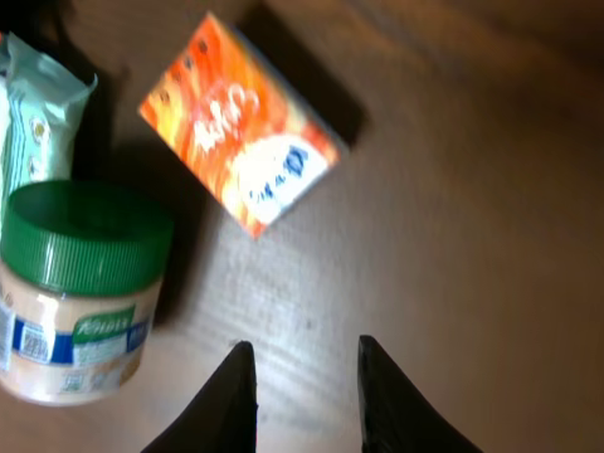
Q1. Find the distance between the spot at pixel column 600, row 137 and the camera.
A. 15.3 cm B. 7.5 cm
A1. A

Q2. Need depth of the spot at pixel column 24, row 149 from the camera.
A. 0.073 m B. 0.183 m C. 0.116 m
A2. B

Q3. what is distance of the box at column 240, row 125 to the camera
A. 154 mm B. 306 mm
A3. A

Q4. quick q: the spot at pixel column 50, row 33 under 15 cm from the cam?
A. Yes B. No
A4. B

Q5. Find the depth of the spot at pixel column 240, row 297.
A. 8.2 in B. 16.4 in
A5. A

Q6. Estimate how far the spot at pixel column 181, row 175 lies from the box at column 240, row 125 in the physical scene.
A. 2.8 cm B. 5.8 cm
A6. B

